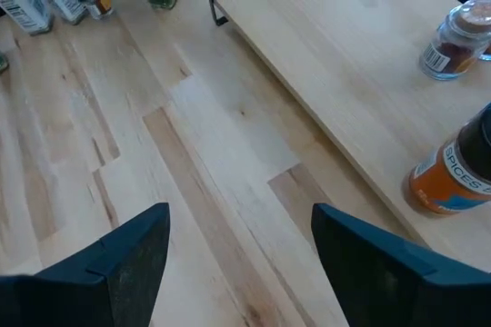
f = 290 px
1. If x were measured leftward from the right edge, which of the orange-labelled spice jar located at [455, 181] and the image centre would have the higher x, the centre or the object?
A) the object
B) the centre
B)
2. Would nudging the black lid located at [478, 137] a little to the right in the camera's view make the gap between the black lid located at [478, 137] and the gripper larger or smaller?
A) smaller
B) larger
B)
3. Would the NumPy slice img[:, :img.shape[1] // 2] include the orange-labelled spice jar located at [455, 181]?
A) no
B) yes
A)
